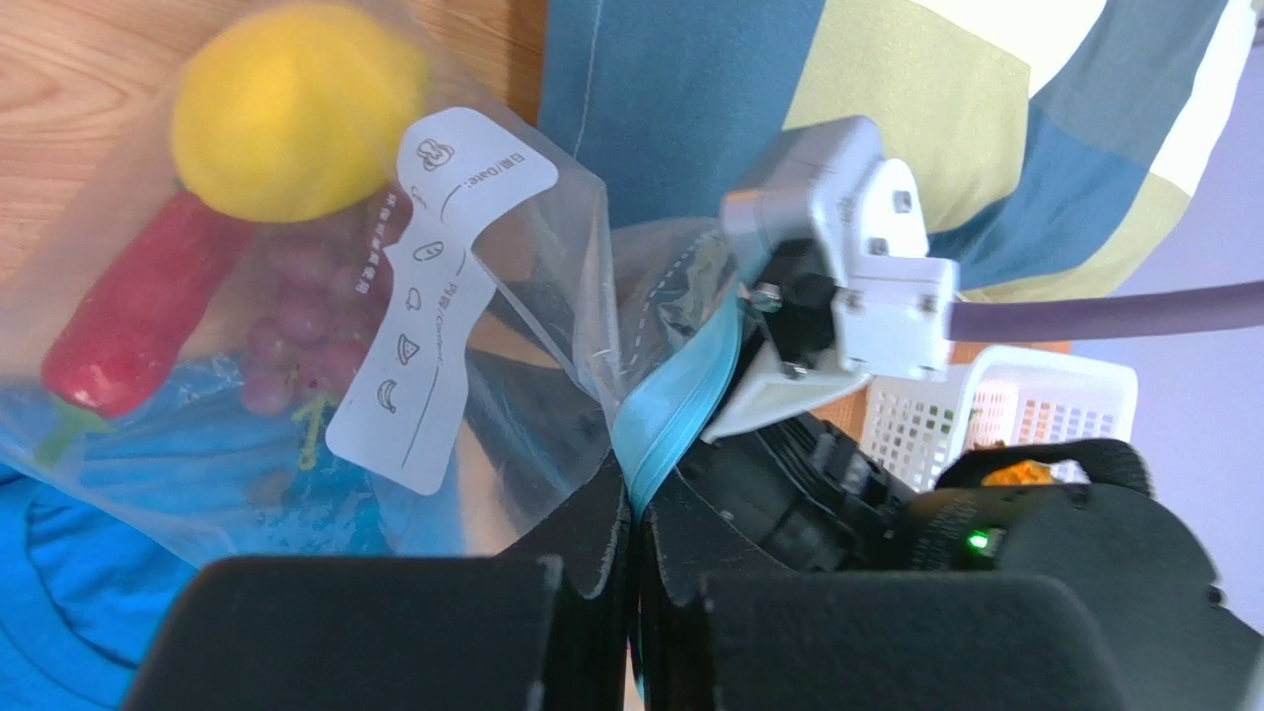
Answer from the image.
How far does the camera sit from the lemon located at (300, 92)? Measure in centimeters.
Roughly 23.1 centimeters.
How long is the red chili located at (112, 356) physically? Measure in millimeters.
Roughly 86 millimeters.
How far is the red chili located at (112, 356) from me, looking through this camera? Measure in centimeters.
Roughly 23.2 centimeters.
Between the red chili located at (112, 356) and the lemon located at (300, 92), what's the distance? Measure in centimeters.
Roughly 11.9 centimeters.
